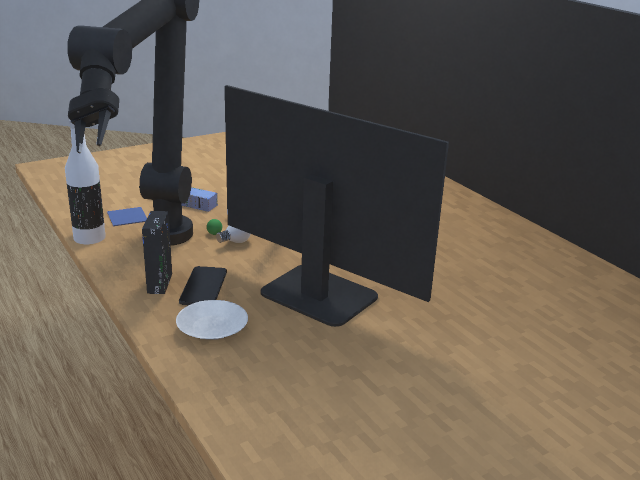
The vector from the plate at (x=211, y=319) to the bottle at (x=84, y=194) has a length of 0.5 meters.
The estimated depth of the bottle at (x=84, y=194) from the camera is 1.8 meters.
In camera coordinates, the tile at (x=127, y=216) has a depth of 2.0 meters.
